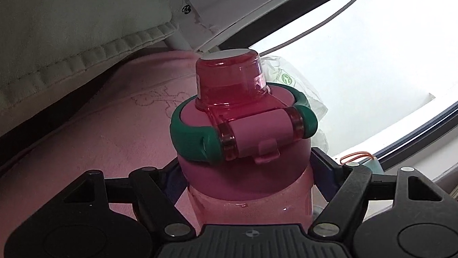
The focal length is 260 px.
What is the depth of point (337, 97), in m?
0.587
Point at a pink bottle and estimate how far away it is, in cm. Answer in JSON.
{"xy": [239, 137], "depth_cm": 9.2}
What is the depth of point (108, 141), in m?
0.178
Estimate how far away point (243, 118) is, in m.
0.094
